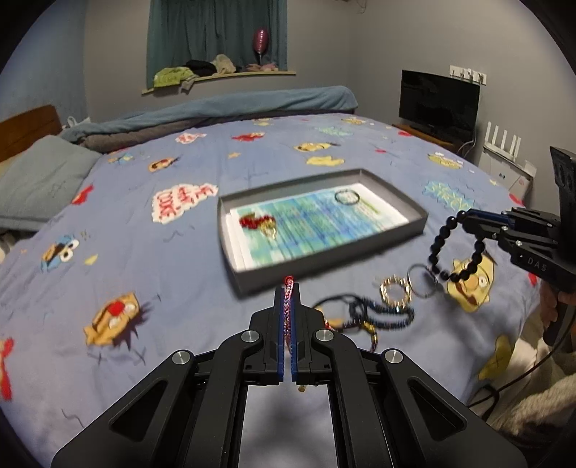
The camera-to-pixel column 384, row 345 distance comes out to 193 millimeters.
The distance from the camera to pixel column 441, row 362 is 166 millimeters.
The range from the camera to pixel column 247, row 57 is 2130 millimeters.
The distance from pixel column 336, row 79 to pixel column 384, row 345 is 2818 millimeters.
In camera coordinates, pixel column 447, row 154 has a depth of 669 millimeters.
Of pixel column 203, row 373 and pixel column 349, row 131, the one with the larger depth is pixel column 349, row 131.
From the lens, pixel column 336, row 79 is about 2153 millimeters away.
